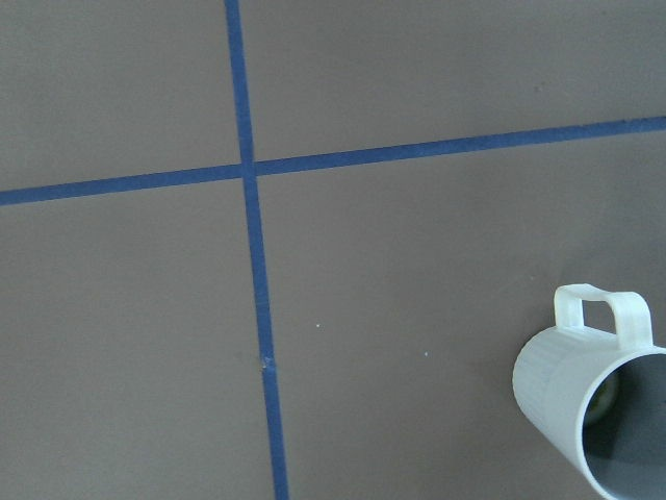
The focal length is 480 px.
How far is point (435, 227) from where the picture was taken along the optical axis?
33.8 centimetres

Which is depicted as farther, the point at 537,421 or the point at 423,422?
the point at 423,422

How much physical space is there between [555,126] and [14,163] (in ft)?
1.241

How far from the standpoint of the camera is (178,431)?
33.8 centimetres

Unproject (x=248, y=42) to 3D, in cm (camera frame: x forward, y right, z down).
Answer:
(33.6, -5.9, -14.6)

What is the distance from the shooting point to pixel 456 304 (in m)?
0.339

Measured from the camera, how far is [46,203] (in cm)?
33.6

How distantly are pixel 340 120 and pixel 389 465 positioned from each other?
0.800 ft

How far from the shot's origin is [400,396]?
340mm

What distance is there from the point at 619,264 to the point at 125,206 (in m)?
0.348

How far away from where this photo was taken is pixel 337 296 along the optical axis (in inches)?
13.33

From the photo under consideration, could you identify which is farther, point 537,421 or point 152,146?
point 152,146

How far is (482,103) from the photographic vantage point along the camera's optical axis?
1.107 ft

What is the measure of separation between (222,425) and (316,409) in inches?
2.64

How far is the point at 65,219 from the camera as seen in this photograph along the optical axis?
1.103 ft

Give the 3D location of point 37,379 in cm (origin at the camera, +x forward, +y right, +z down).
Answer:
(33.7, -20.7, 8.9)

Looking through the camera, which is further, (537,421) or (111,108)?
(111,108)

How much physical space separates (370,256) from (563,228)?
0.447 ft

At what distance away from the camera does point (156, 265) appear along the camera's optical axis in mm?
337

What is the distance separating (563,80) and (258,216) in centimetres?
23.3

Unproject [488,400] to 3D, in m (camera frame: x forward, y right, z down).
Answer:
(0.341, 0.109, 0.104)
